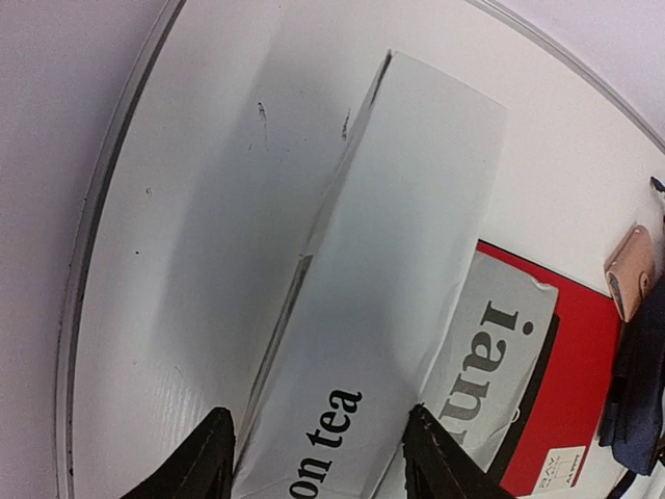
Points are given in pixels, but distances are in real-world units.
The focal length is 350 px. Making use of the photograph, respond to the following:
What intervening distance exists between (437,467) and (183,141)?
23.6cm

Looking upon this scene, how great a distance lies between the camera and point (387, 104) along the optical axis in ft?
0.31

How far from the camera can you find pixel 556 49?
0.32 m

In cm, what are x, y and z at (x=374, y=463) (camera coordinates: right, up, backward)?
(1.4, -6.2, -8.6)

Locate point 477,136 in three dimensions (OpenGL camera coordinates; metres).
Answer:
(0.045, 0.031, -0.095)

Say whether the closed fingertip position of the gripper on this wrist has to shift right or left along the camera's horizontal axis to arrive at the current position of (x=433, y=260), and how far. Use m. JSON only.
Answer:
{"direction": "right", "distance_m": 0.029}

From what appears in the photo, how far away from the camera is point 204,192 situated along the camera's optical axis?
23.0 centimetres

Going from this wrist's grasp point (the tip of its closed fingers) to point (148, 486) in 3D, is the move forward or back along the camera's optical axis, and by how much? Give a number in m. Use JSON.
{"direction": "back", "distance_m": 0.041}

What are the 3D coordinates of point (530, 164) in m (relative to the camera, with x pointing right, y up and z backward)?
(0.196, 0.074, -0.292)

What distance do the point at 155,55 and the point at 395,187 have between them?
0.771 feet

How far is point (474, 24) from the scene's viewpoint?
11.24 inches

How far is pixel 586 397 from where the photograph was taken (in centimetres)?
29.7

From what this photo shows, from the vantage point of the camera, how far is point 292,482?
8.3 cm

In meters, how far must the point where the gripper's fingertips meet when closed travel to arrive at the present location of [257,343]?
0.15

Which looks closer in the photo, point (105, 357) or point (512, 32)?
point (105, 357)

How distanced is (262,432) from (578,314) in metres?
0.35

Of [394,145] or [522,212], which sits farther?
[522,212]

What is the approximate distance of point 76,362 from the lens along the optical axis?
207 mm

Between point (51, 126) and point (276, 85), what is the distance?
17.3 centimetres

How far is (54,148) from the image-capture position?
19.6 centimetres

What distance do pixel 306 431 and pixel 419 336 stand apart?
4.0cm

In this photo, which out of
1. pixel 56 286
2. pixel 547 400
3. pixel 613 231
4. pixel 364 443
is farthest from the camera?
pixel 613 231

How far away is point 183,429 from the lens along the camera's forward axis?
0.729ft

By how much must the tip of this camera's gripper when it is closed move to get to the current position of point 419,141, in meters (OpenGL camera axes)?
(0.026, 0.080, 0.000)

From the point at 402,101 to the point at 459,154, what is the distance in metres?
0.02

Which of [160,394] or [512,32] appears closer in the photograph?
[160,394]

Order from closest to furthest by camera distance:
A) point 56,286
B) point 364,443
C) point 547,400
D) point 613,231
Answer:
point 364,443 < point 56,286 < point 547,400 < point 613,231
